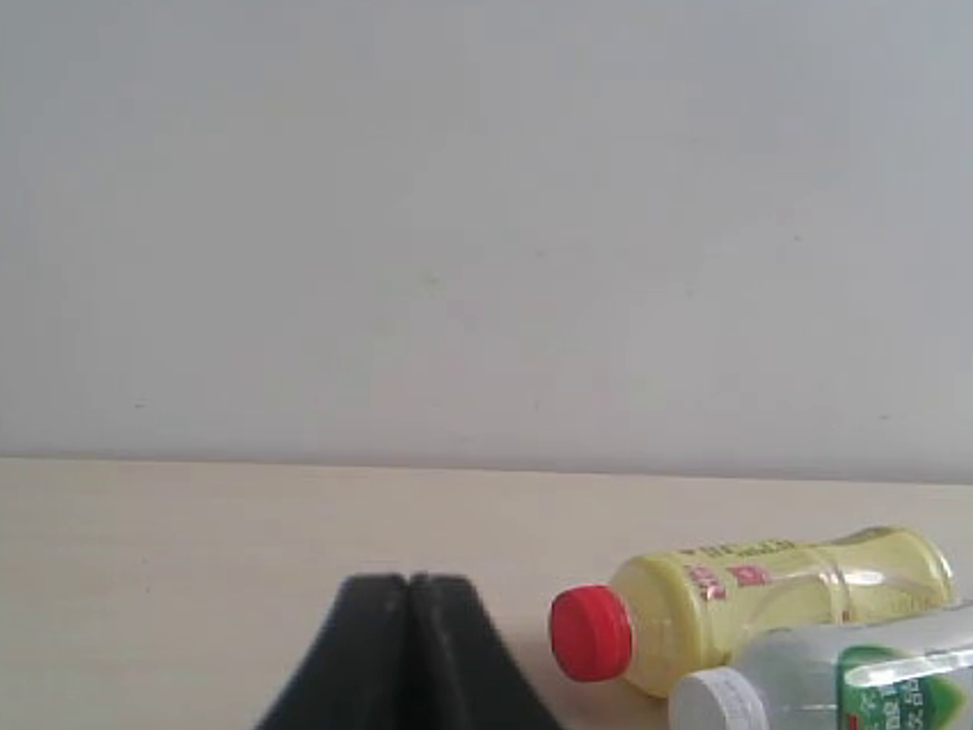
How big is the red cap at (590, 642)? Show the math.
True size ≈ 4.0 cm
Edge pixels: (590, 586), (590, 680)
Size in pixels = 680 − 586 = 94 px
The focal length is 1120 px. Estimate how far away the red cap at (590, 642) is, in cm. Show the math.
Distance = focal length × true size / size in pixels = 1120 × 4.0 / 94 = 47.7 cm
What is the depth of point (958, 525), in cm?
72.2
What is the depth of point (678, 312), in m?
0.73
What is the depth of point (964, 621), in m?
0.49
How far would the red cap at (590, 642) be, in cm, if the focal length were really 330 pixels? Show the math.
Distance = focal length × true size / size in pixels = 330 × 4.0 / 94 = 14.0 cm
